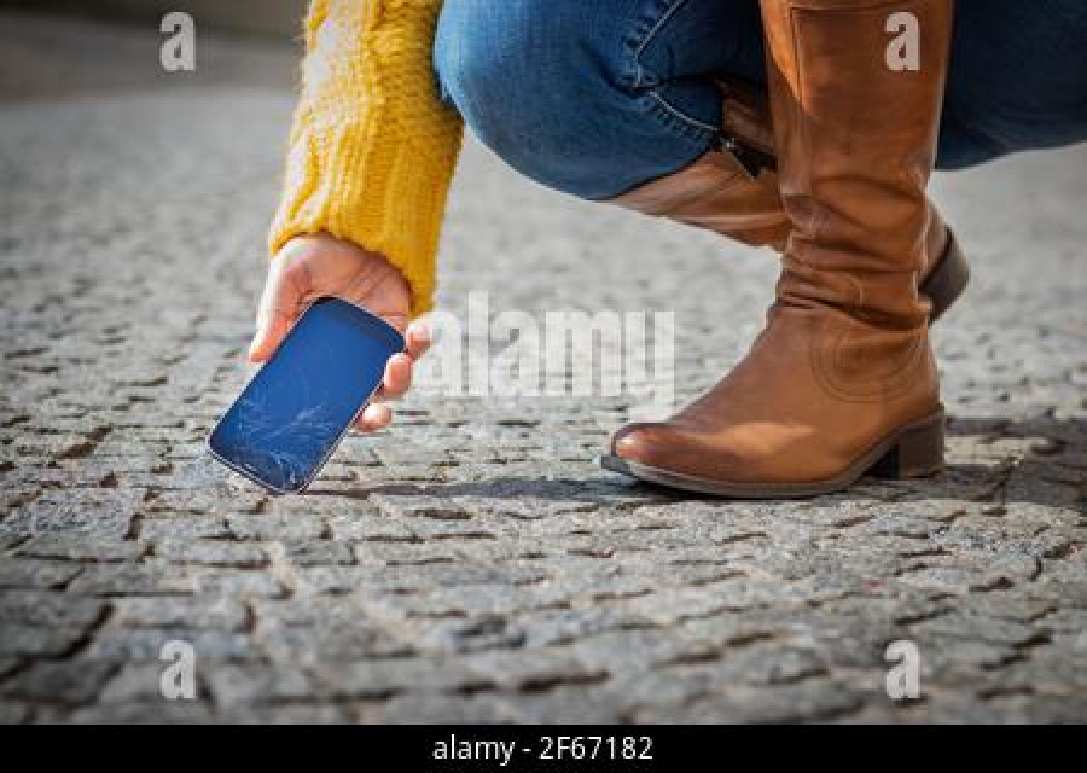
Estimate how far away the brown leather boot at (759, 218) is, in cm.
232.6
